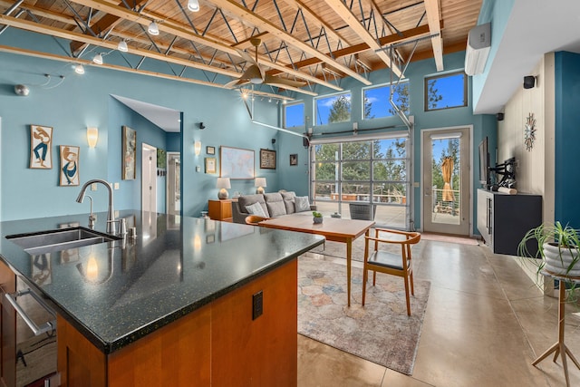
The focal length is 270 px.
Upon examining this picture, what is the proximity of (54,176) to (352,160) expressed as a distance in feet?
20.8

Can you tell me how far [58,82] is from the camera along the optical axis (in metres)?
4.28

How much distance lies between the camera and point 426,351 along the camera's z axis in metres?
2.08

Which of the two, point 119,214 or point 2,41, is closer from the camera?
point 119,214

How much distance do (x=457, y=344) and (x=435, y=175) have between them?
499 centimetres

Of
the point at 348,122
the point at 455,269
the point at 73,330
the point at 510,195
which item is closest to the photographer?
the point at 73,330

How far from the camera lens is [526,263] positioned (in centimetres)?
367

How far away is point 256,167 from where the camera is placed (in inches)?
316

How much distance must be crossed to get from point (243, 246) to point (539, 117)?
376 cm

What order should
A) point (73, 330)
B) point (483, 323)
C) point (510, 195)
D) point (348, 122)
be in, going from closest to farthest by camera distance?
1. point (73, 330)
2. point (483, 323)
3. point (510, 195)
4. point (348, 122)

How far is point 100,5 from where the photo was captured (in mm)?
2836

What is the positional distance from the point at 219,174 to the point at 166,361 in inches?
253

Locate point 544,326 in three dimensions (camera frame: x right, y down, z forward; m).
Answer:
(2.24, 1.17, 2.40)

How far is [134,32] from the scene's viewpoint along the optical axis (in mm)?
4605

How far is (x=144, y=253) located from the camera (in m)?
1.34

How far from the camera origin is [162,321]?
738 mm

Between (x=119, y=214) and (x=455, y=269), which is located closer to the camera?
(x=119, y=214)

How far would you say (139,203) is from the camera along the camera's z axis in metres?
6.58

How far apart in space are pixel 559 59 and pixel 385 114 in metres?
4.17

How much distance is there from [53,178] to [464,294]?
5940 millimetres

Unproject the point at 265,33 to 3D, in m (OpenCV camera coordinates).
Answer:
(-0.35, -2.34, 3.99)

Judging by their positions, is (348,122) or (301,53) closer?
(301,53)

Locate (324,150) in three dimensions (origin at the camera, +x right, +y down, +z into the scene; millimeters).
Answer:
(1024, -1250, 8008)
